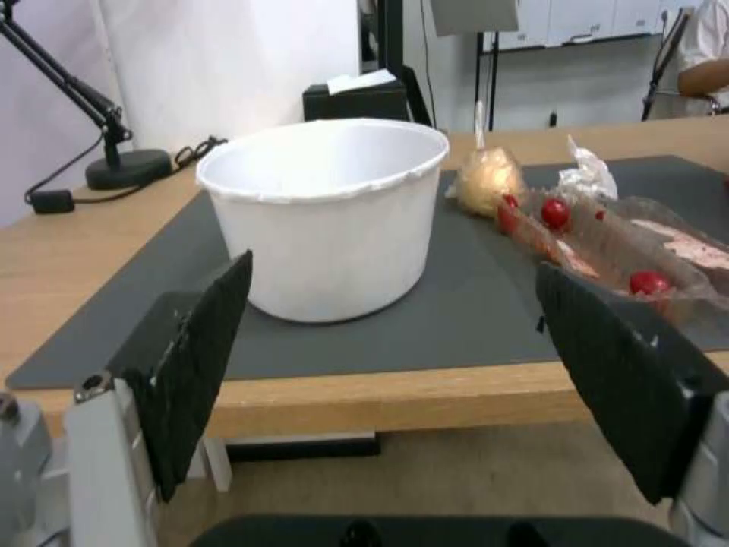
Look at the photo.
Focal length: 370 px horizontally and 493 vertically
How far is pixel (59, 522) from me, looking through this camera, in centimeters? 7.1cm.
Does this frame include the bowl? Yes.
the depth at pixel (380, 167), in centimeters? 43.4cm.
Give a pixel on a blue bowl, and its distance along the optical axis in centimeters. No blue bowl visible.
